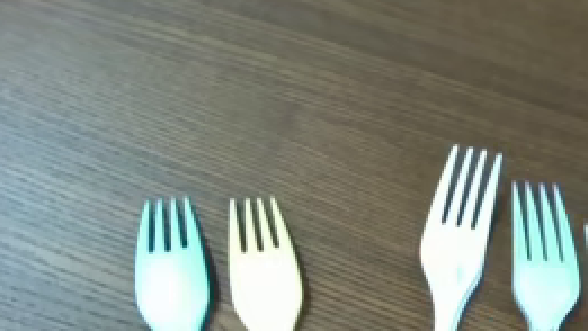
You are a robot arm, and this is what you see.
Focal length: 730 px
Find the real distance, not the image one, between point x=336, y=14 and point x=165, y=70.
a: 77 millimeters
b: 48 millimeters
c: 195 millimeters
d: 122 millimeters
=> a: 77 millimeters
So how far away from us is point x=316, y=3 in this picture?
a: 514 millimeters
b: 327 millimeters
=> b: 327 millimeters
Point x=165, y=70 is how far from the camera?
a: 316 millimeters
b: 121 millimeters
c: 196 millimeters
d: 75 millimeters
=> a: 316 millimeters
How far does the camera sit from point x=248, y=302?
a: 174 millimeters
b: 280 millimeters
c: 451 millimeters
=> b: 280 millimeters
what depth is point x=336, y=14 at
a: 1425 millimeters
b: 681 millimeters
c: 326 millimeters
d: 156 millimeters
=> c: 326 millimeters
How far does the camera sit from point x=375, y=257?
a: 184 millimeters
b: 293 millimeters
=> b: 293 millimeters
